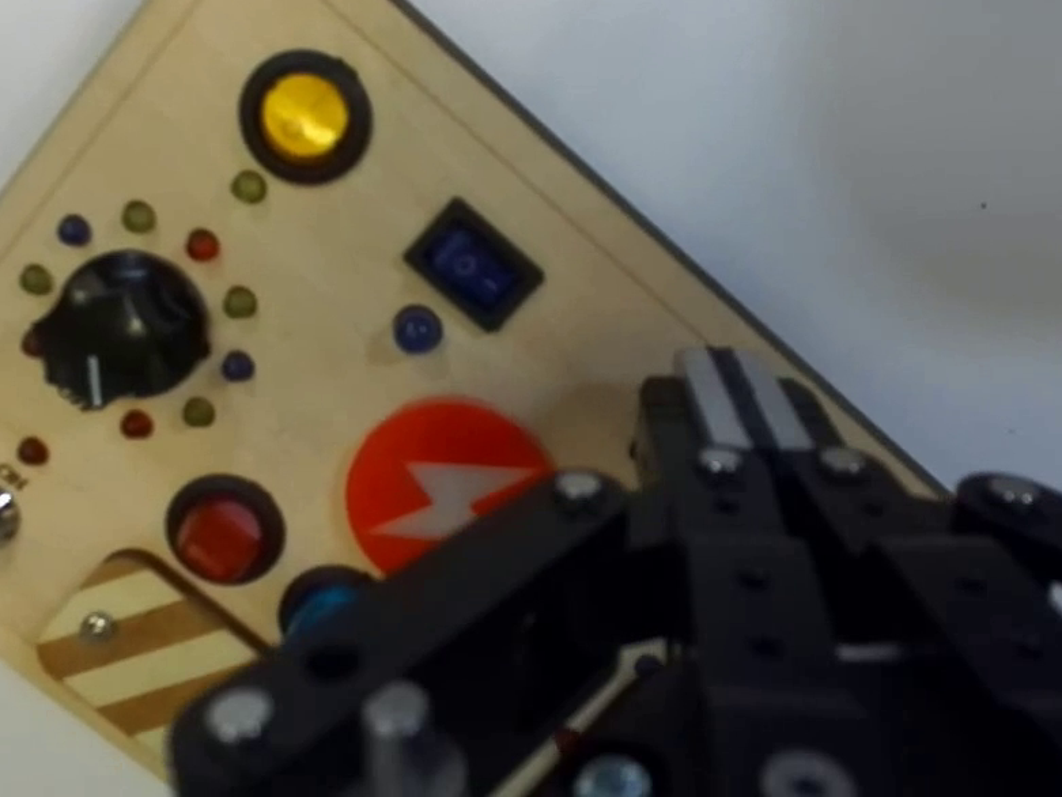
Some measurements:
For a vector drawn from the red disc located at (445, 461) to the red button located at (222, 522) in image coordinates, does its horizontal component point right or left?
Left.
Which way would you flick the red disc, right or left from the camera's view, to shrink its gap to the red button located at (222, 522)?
Left.
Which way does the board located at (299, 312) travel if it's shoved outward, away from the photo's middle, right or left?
Left.
